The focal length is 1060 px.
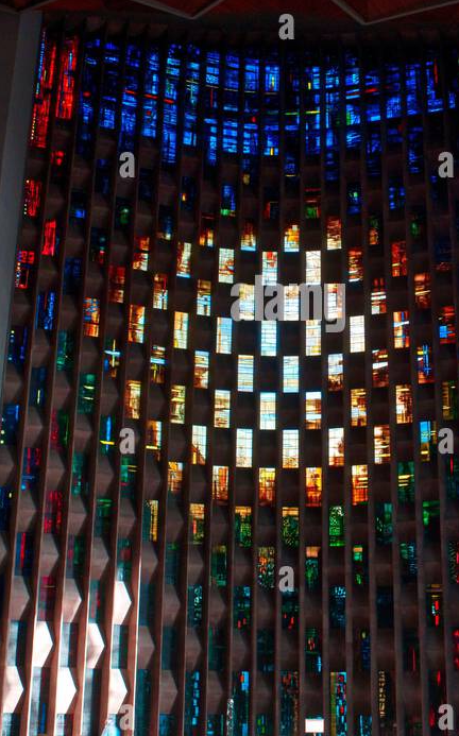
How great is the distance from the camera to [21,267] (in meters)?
26.1

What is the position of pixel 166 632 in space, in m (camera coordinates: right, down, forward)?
(-1.47, 6.22, 25.16)

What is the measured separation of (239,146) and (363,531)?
436 inches

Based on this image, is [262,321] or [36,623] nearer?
[36,623]

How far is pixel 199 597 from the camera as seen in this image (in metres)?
25.7

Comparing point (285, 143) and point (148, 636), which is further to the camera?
point (285, 143)

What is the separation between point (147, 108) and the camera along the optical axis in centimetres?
2854

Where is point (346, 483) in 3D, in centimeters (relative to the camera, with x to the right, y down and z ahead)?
(291, 286, 2619)

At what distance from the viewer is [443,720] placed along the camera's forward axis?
23258mm

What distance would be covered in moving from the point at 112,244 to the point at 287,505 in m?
7.93

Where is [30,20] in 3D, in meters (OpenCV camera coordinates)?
(-4.76, -8.33, 25.60)

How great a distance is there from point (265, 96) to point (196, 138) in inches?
101

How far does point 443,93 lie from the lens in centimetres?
2799

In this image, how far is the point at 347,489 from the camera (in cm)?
2614

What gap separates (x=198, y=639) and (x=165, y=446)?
184 inches

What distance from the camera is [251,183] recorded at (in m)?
29.1

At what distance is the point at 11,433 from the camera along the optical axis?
24998 millimetres

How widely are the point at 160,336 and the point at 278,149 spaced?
647 cm

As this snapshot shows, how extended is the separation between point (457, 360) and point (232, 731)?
10262 millimetres

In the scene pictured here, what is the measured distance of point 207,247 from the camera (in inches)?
1110
